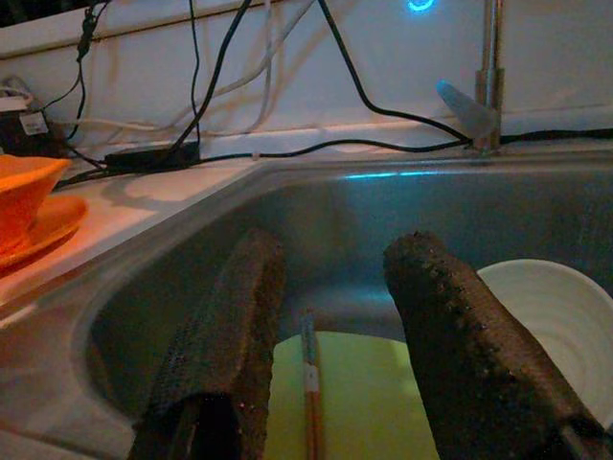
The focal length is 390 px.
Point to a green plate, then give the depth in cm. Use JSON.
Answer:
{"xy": [363, 398], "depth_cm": 33.2}

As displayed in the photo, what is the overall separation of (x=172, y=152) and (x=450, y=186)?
1.298 feet

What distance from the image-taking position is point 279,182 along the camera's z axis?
45.7cm

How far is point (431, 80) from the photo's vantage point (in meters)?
0.467

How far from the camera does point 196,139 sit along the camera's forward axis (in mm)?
599

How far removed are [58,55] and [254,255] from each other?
2.398 ft

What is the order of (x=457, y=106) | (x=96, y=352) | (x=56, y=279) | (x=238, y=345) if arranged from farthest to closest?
(x=457, y=106)
(x=56, y=279)
(x=96, y=352)
(x=238, y=345)

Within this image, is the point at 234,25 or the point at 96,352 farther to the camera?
the point at 234,25

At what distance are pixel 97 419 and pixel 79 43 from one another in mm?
603

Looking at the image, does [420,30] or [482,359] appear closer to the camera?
[482,359]

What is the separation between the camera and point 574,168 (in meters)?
0.381

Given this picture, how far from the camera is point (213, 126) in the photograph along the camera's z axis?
1.951 feet

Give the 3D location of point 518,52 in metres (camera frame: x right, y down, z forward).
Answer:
(0.240, -0.198, 0.436)

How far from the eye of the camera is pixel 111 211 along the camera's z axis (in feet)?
1.349

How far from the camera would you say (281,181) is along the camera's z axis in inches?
18.10

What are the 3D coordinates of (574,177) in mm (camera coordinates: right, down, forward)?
(264, -48, 381)

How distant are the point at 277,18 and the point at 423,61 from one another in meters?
0.191

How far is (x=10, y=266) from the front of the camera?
0.931ft
